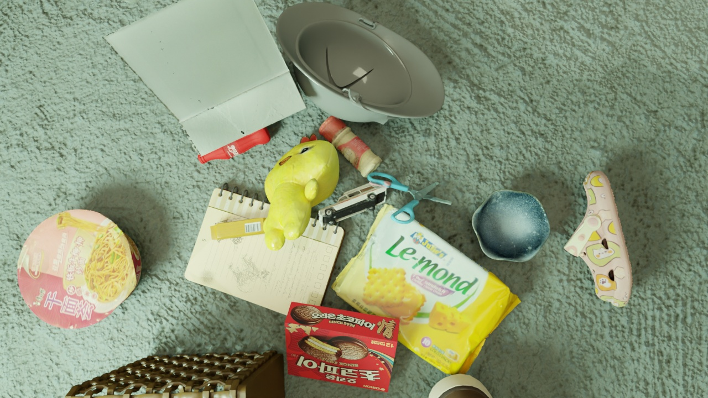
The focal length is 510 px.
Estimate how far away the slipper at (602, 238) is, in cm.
74.5
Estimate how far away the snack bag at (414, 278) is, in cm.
75.6
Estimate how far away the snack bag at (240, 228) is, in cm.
78.6
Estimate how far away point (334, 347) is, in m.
0.712
